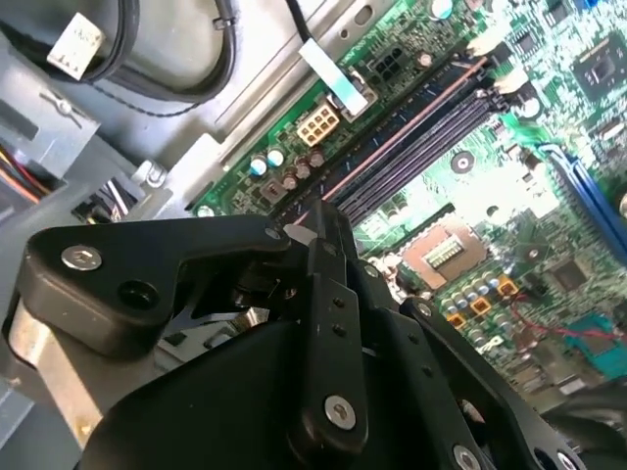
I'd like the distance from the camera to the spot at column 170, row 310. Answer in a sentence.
The distance between the lens and the spot at column 170, row 310 is 2.7 in.
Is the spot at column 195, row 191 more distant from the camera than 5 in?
yes
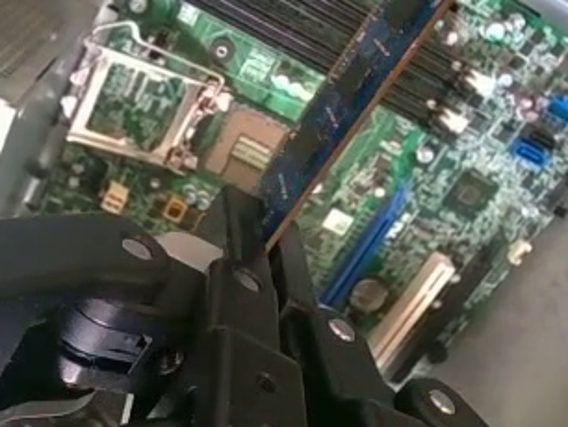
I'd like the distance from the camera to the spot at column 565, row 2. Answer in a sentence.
The distance between the lens and the spot at column 565, row 2 is 14.1 in.
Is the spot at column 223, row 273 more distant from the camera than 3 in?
yes
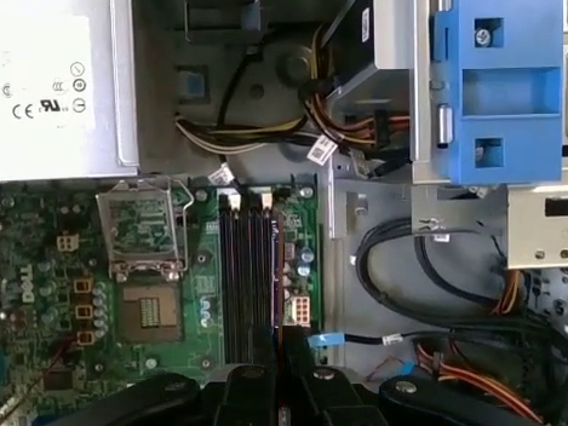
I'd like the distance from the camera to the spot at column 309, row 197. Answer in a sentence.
The distance between the lens and the spot at column 309, row 197 is 13.0 in.
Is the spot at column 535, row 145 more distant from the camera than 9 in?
no
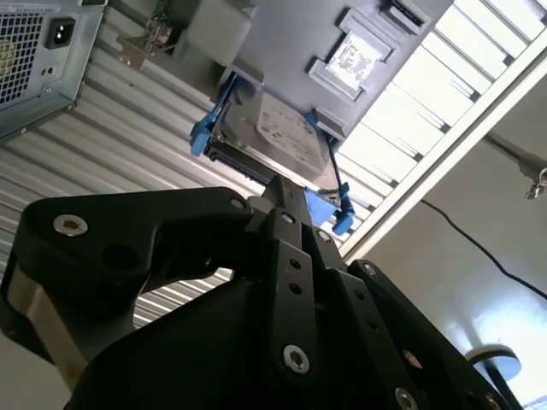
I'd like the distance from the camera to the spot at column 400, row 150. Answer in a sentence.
The distance between the lens and the spot at column 400, row 150 is 14.5 in.
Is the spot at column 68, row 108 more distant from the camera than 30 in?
no
